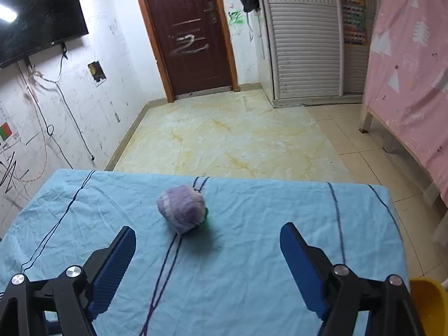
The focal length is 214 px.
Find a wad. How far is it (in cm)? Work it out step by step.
Location: (182, 208)
Edges: (165, 220), (202, 194)
Apparent span = √((202 − 165)² + (220 − 194)²) = 45 px
Actual span ≈ 4.4 cm
Depth = focal length × actual span ÷ apparent span = 214 × 4.4 ÷ 45 = 20.9 cm
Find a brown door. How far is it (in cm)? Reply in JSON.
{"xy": [188, 22], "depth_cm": 193.6}
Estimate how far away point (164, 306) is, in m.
0.16
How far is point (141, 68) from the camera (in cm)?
226.7
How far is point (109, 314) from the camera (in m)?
0.15
